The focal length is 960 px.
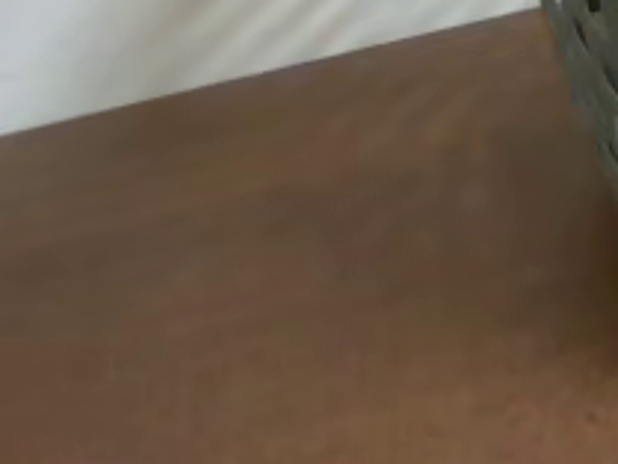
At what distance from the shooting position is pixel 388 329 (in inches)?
15.47

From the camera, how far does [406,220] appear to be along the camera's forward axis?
45.2 cm

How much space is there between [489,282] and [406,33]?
0.274m

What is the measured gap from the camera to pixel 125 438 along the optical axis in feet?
1.269

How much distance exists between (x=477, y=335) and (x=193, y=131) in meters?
0.273

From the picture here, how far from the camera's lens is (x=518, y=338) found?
0.365 meters

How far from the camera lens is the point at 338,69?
61.4 centimetres

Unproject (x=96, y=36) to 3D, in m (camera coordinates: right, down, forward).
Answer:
(-0.130, -0.124, 0.629)

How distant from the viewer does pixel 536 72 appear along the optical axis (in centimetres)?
53.9

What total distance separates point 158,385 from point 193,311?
44 millimetres

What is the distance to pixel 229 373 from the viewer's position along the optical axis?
1.314 ft

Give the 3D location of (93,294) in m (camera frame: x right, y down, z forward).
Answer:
(-0.096, 0.027, 0.476)

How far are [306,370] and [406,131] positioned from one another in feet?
0.592

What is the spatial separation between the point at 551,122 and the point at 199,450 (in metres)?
0.241

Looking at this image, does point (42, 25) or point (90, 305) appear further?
point (42, 25)

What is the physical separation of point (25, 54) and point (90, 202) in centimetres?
13.9

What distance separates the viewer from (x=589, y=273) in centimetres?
38.2

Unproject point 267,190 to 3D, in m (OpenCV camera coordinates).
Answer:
(-0.019, -0.022, 0.510)

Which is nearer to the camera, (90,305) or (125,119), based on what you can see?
(90,305)

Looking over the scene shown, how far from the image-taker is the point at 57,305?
0.476 meters
